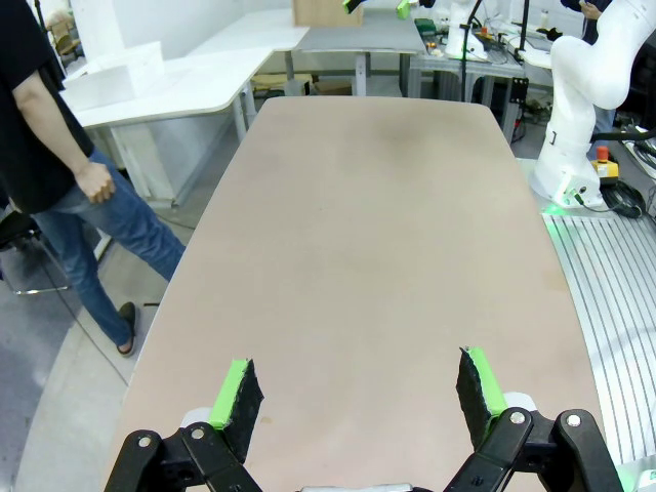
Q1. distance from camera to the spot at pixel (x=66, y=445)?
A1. Approximately 112.1 centimetres

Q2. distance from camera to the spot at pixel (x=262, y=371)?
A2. Approximately 42.8 centimetres

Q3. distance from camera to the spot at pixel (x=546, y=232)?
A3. Approximately 56.5 centimetres

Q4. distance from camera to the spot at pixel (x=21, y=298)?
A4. Approximately 168.3 centimetres

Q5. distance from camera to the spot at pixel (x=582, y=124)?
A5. Approximately 67.3 centimetres

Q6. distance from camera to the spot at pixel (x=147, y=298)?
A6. Approximately 165.7 centimetres

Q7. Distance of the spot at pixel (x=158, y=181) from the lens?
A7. Approximately 206.0 centimetres

